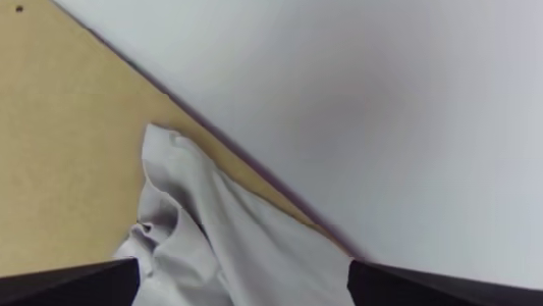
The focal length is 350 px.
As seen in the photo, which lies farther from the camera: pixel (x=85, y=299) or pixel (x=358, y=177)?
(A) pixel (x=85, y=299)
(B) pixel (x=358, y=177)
(B)
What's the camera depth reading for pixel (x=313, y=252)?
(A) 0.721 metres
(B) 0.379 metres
(B)
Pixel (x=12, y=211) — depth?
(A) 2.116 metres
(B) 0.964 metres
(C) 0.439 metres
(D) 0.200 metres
(D)
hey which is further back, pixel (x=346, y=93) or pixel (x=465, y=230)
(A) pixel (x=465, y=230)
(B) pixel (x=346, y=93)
(A)
